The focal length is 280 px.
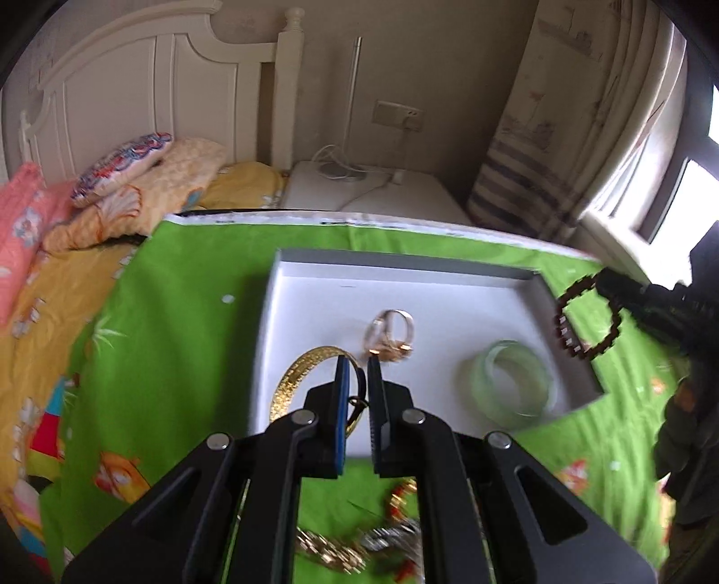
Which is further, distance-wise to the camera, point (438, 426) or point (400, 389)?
point (400, 389)

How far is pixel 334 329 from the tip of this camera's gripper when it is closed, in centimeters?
8.8

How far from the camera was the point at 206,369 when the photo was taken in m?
0.173

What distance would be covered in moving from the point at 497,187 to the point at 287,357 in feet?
2.481

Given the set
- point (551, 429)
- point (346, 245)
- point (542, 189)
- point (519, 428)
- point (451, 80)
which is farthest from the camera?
point (451, 80)

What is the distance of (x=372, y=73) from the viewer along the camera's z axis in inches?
26.79

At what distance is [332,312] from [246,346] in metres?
0.075

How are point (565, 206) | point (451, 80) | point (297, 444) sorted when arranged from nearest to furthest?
point (297, 444) < point (565, 206) < point (451, 80)

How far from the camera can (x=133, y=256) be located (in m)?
0.233

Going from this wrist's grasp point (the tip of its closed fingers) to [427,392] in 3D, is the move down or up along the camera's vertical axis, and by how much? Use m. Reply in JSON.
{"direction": "down", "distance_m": 0.036}

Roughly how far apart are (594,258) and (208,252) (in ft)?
2.280

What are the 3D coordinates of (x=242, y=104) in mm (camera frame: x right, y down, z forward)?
(-373, -616, 676)

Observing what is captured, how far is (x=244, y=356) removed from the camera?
0.620 ft

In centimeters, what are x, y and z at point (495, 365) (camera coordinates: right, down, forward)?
(11.7, 5.9, 21.1)

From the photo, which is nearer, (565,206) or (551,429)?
(551,429)

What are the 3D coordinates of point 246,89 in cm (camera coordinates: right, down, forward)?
(-35.3, -65.3, 64.3)

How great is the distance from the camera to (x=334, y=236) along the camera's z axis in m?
0.310

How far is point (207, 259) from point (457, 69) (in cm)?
97.2

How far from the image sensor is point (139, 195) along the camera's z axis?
47.9 centimetres

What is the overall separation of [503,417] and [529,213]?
0.725 metres

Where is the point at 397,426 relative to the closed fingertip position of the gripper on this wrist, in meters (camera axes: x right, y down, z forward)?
(0.012, 0.005, -0.053)

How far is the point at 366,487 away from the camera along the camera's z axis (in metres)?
0.139

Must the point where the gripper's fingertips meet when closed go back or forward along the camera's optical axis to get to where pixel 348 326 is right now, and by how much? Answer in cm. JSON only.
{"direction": "forward", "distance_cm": 9.0}

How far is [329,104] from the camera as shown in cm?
75.0

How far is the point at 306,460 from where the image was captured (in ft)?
0.213

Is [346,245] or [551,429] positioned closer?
[551,429]

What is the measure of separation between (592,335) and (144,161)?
99.6 cm
